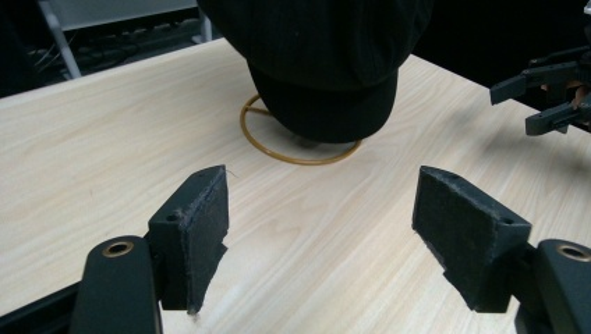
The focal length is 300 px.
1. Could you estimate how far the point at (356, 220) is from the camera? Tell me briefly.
0.300 m or so.
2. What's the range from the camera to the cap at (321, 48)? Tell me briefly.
Roughly 0.230 m from the viewpoint.
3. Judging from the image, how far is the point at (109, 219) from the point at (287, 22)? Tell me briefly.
Somewhere around 0.226 m.
